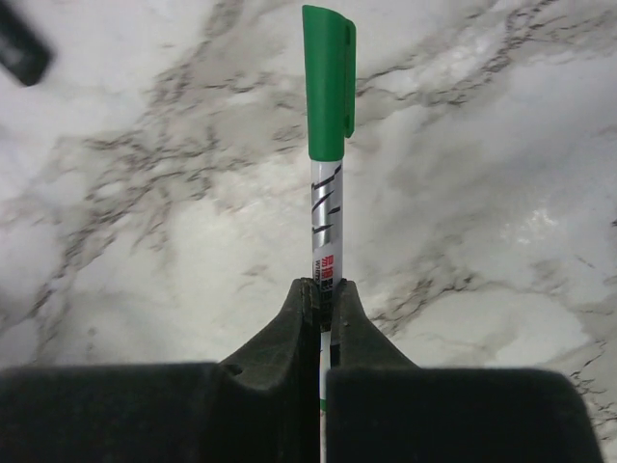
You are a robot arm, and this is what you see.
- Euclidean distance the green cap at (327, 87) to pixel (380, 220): 3.6 inches
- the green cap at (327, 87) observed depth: 4.6 inches
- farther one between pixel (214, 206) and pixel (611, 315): Pixel (214, 206)
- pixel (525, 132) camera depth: 6.6 inches
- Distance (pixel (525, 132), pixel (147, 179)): 7.3 inches
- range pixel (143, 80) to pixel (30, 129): 3.1 inches
